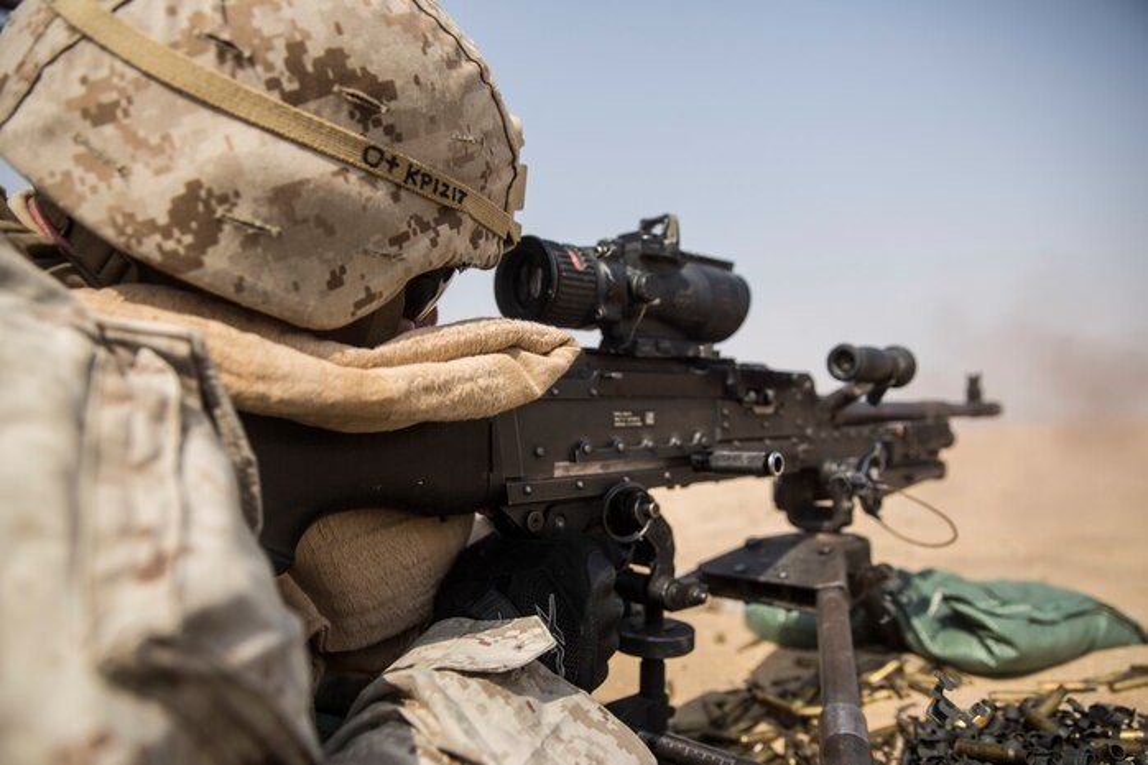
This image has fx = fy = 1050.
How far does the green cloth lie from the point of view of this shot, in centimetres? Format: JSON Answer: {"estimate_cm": 109.6}
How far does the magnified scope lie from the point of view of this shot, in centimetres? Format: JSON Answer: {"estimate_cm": 79.2}
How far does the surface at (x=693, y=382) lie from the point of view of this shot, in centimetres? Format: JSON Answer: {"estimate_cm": 86.1}
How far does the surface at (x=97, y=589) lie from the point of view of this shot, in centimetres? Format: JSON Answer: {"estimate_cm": 34.4}
